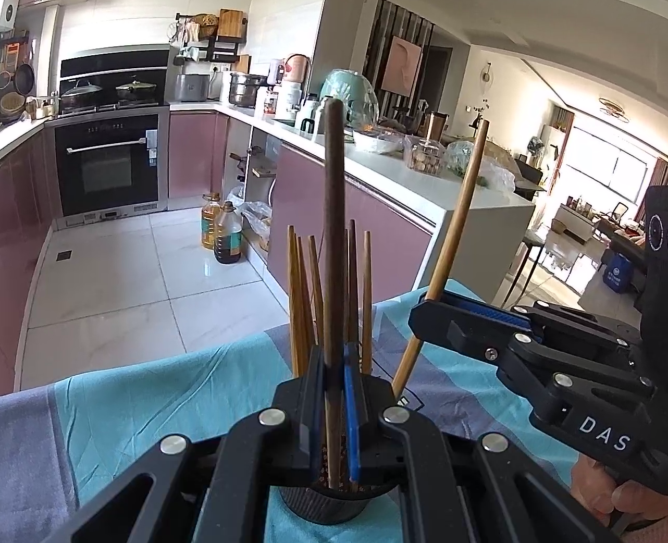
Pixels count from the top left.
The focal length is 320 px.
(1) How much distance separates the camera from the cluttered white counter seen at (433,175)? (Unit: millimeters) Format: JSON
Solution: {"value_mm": 959}
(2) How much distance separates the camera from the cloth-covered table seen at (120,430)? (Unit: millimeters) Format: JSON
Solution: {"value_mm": 228}
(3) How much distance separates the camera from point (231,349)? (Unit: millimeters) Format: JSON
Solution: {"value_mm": 341}
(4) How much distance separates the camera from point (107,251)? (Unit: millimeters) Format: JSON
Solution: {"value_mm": 1585}
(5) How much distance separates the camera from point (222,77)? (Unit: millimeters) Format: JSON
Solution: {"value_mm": 2087}
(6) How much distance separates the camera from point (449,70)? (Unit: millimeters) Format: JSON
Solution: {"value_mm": 3563}
